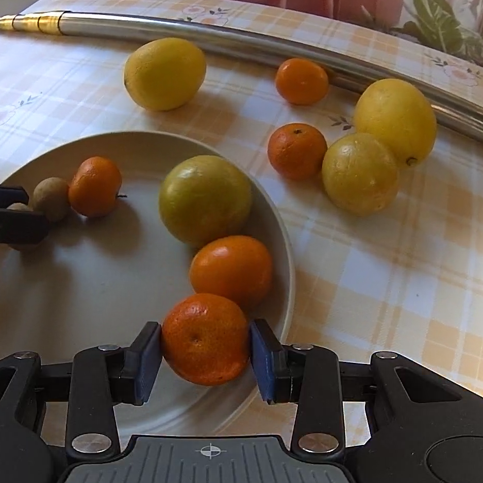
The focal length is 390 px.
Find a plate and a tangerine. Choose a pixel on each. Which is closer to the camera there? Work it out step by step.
Plate: at (93, 283), depth: about 20.8 cm
Tangerine: at (204, 334), depth: about 12.9 cm
Comparison: 12.9 < 20.8
Answer: tangerine
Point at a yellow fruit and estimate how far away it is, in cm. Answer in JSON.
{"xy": [391, 111], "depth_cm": 20.3}
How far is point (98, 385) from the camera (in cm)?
7.7
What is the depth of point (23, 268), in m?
0.217
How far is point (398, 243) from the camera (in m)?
0.208
